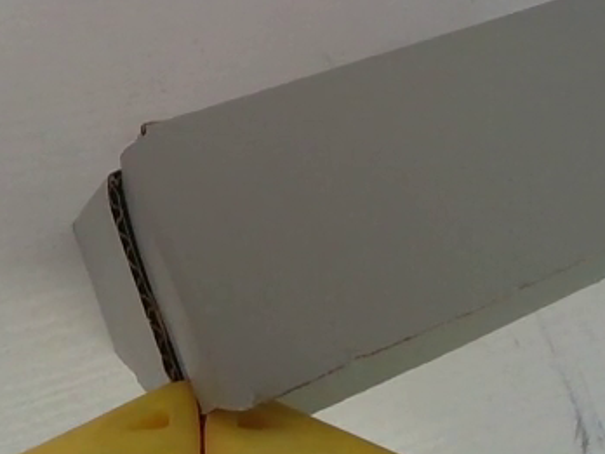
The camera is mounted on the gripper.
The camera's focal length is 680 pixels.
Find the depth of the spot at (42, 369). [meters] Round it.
0.18
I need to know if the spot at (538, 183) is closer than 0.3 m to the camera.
yes
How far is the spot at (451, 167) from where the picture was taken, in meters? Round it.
0.11
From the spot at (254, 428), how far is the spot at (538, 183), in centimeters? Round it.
6
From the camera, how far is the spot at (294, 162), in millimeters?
98
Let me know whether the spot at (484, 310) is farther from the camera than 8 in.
no
